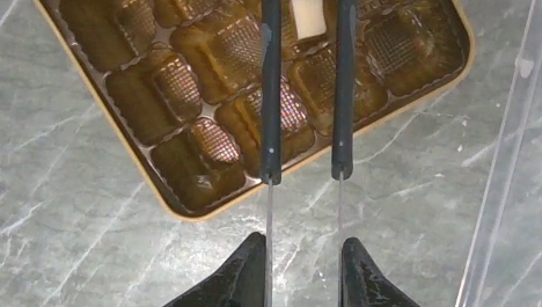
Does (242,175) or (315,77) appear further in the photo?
(315,77)

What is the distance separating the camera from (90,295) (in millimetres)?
348

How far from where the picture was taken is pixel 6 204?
346 mm

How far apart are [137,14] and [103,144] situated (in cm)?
8.4

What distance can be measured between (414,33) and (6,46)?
0.813 feet

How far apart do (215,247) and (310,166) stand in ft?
0.271

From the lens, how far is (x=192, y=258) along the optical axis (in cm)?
33.4

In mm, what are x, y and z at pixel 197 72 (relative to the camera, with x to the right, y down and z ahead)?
(-41, -46, 298)

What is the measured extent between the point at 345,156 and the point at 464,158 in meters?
0.188

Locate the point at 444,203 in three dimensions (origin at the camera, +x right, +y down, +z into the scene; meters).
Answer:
(0.110, 0.032, 0.306)

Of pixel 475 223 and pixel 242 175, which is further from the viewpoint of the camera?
pixel 475 223

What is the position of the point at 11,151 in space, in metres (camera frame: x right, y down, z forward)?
(-0.164, -0.001, 0.340)

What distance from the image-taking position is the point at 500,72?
0.291 meters

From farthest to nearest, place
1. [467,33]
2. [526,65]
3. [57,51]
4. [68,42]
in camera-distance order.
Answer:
[57,51]
[526,65]
[68,42]
[467,33]

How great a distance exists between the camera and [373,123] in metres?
0.249

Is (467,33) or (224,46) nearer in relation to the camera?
(467,33)

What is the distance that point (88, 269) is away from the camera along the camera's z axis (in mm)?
345

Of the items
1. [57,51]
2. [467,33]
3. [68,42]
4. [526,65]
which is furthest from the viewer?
[57,51]

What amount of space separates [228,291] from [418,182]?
0.762ft

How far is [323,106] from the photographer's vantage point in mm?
297

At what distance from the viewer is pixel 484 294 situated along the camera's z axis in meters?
0.311

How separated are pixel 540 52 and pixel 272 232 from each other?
19.8 centimetres

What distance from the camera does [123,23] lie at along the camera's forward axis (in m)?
0.309
